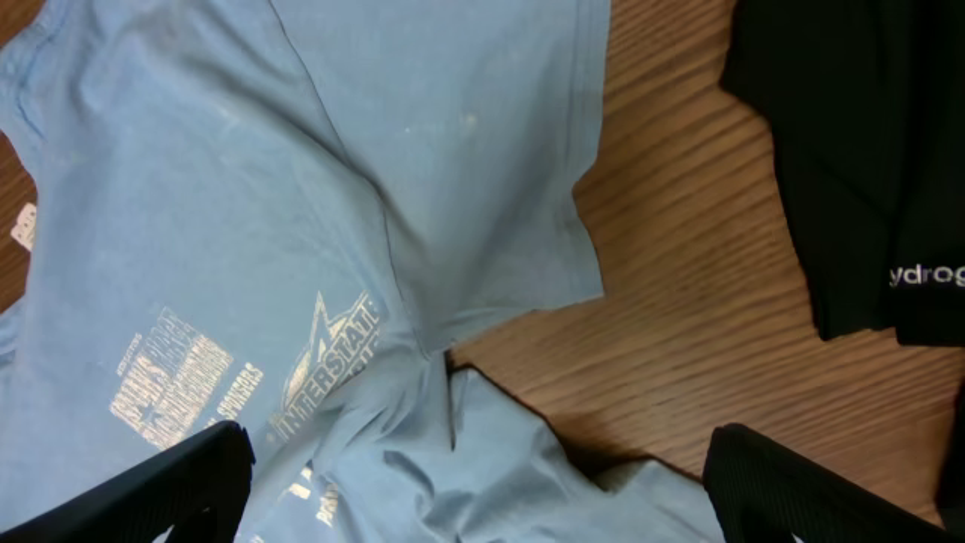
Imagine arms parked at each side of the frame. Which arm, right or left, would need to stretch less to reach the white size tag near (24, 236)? Left
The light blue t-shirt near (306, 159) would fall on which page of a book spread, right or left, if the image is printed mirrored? Right
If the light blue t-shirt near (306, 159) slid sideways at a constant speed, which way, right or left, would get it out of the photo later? Right
